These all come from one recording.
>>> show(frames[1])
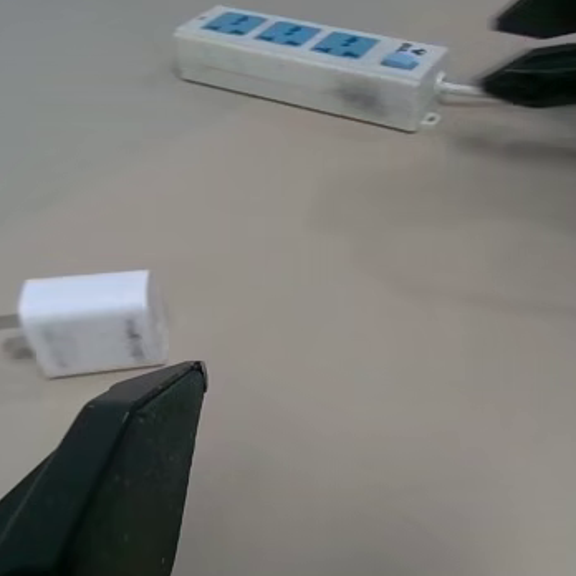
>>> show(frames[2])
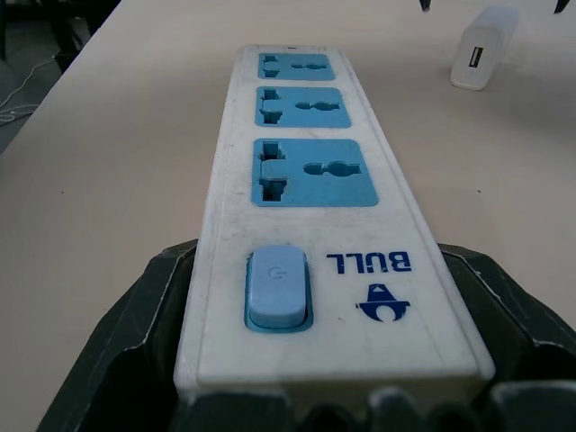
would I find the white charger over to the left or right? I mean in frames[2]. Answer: right
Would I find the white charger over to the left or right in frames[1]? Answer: left
